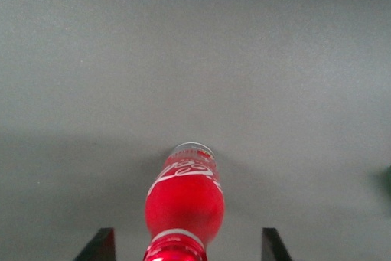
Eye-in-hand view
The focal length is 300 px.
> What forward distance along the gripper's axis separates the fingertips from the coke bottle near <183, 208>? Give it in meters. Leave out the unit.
0.006
